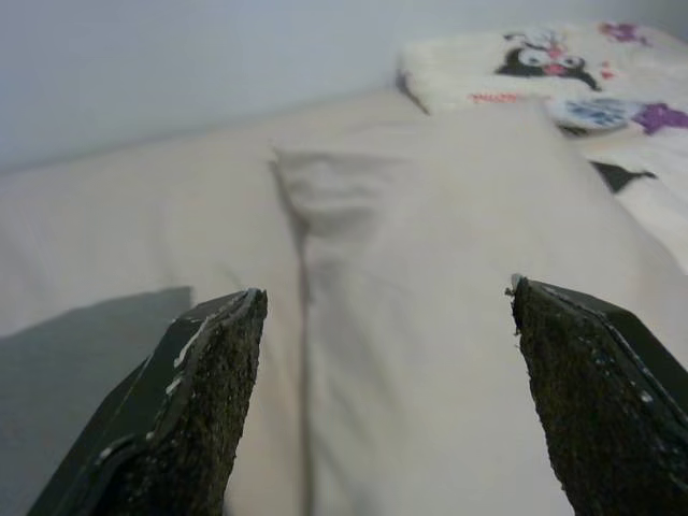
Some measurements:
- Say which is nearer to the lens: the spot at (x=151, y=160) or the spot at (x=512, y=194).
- Should be the spot at (x=512, y=194).
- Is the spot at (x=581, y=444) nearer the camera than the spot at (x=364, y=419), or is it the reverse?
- Going with the spot at (x=581, y=444).
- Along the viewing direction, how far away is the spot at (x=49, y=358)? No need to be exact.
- Approximately 14 in.
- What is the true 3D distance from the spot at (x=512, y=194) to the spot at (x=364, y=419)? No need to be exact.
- Around 9 in.
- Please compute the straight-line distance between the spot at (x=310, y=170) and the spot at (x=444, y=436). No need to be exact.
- 15 in or so.
